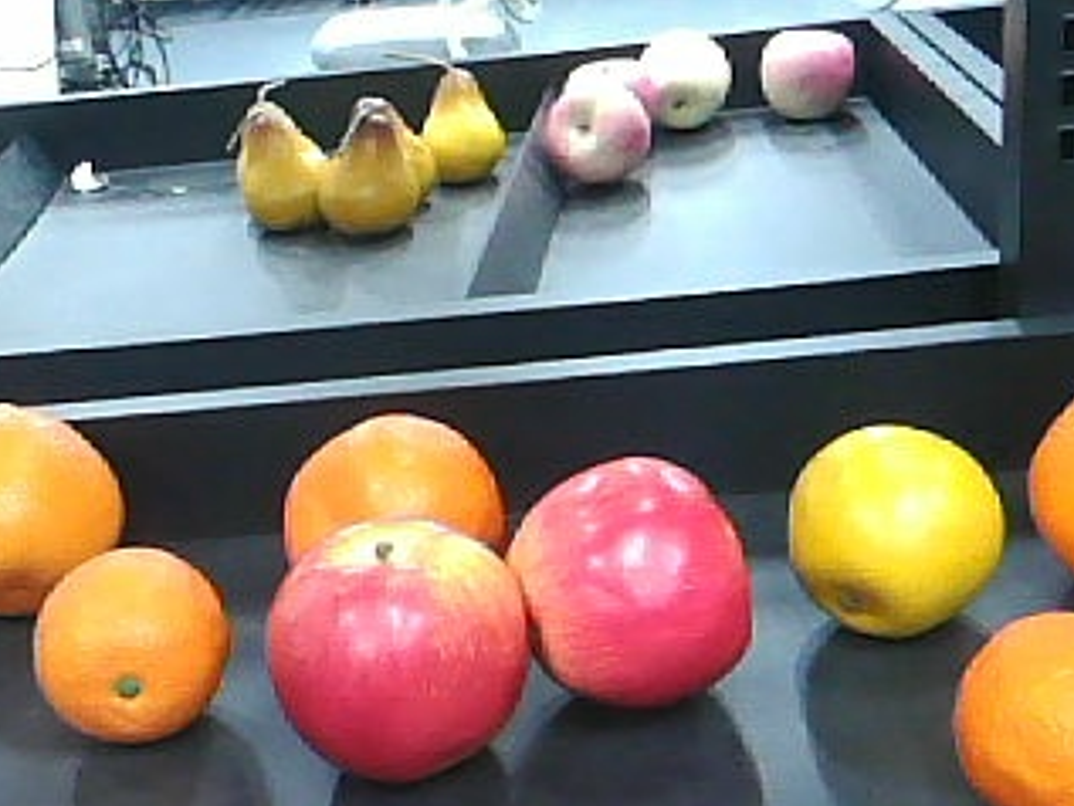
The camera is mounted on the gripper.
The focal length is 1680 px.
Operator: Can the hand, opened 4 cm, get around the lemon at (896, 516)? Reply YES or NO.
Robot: NO
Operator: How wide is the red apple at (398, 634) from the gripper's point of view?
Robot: 9.1 cm
